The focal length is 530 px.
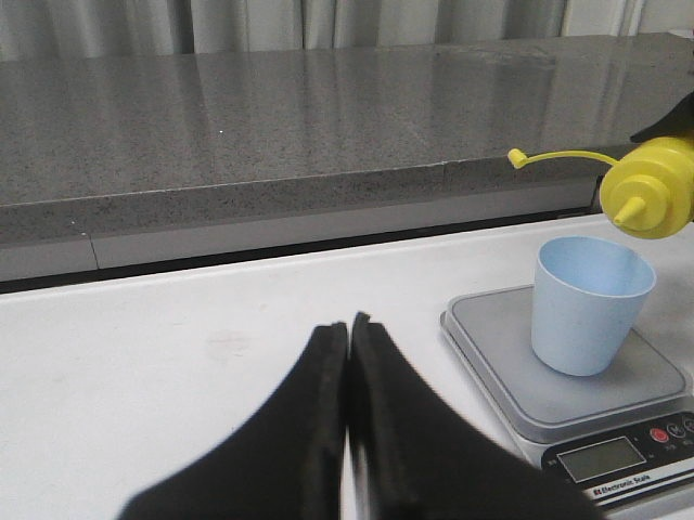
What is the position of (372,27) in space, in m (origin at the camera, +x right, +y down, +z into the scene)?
(0.054, -0.454, 1.164)

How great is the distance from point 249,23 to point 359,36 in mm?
234

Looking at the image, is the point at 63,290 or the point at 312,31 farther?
the point at 312,31

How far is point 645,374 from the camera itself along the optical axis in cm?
39.3

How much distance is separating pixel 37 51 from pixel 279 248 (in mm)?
749

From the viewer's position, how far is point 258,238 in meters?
0.579

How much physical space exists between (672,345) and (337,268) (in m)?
0.320

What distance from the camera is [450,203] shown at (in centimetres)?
62.6

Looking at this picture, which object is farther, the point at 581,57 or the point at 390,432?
the point at 581,57

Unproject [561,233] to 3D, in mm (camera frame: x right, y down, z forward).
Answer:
(256, -3, 642)

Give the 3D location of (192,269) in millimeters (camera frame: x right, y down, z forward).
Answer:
(-168, 36, 575)

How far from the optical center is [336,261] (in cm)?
58.6

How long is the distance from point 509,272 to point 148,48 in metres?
0.857

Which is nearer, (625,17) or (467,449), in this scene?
(467,449)

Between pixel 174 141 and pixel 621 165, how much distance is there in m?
0.480

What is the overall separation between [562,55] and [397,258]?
694 mm

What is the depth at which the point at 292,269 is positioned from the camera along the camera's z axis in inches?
22.47

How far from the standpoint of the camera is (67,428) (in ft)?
1.290

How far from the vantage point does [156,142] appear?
63.1 cm

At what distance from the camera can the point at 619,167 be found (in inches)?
14.75

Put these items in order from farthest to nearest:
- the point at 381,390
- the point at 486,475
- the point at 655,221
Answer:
the point at 655,221 > the point at 381,390 > the point at 486,475

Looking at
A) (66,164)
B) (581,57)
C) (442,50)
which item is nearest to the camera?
(66,164)

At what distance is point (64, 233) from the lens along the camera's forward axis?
517 mm
